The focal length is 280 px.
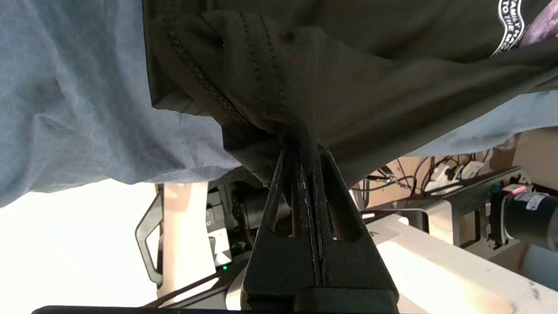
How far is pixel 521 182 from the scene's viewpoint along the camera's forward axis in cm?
46.2

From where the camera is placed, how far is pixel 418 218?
386mm

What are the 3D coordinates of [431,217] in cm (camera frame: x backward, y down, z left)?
(-38.8, 7.7, -21.2)

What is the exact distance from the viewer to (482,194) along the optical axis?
43.0 cm

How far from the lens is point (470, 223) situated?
425 mm

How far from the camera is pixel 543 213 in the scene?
388 mm

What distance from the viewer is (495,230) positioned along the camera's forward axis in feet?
1.435

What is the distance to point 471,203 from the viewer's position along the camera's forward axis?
1.377 ft

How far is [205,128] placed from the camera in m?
0.206

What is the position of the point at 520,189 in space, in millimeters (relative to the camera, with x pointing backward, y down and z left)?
(-434, 42, -377)

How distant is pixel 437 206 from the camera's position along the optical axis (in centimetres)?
39.2
